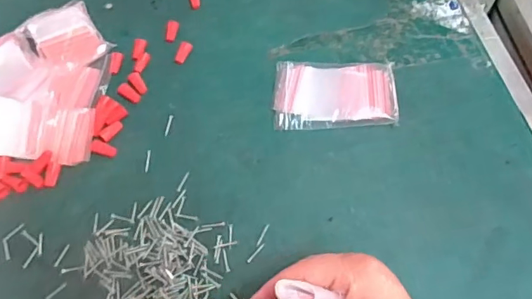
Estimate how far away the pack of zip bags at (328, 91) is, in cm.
45.5
